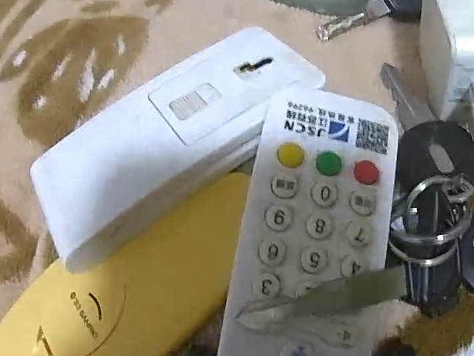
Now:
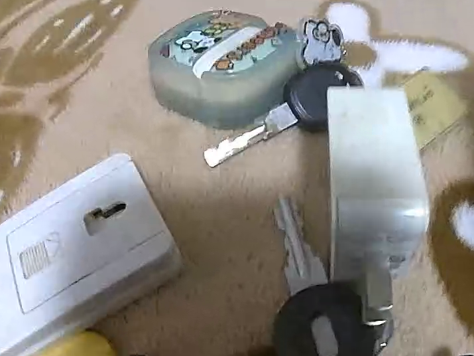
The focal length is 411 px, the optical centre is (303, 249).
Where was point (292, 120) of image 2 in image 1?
[386, 9]
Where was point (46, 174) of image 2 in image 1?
[160, 53]
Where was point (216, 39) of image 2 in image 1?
out of view
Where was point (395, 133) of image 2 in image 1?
out of view
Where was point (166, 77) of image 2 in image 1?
out of view
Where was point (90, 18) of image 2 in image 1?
out of view
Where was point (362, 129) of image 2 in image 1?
out of view
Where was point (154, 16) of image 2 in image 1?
out of view
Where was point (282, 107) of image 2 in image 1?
out of view
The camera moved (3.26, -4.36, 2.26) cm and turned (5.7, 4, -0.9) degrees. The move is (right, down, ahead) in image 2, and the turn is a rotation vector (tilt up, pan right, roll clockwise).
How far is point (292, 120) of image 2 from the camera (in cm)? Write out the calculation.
Match in image 1: (386, 9)
Lens distortion: too large to triangulate
Depth by eye ≈ 15.5 cm
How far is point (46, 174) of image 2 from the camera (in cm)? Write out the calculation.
Match in image 1: (160, 53)
Lens distortion: too large to triangulate
Depth by eye ≈ 14.8 cm
